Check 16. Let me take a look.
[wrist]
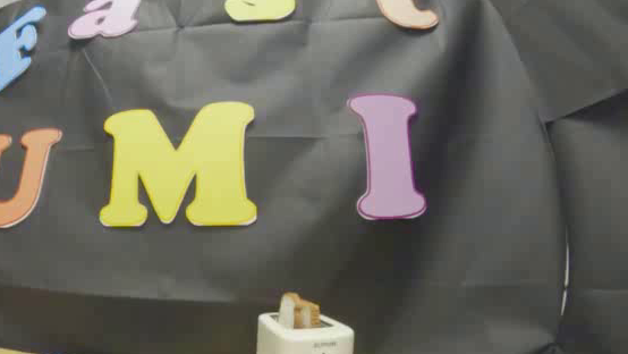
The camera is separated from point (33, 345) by 54.2 centimeters.
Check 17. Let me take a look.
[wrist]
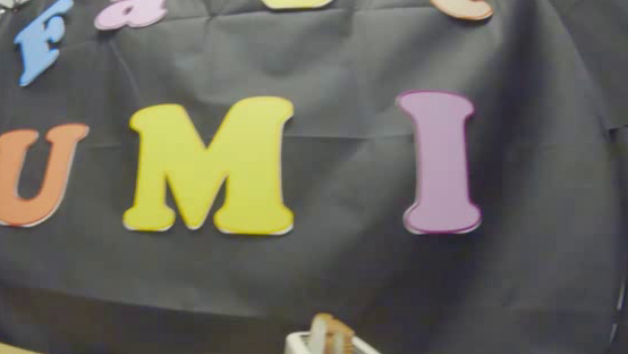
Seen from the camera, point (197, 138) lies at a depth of 68.7 centimeters.
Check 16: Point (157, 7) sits 86.8 centimeters from the camera.
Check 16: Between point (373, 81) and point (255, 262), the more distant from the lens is point (373, 81).
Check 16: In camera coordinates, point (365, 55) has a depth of 83.3 centimeters.
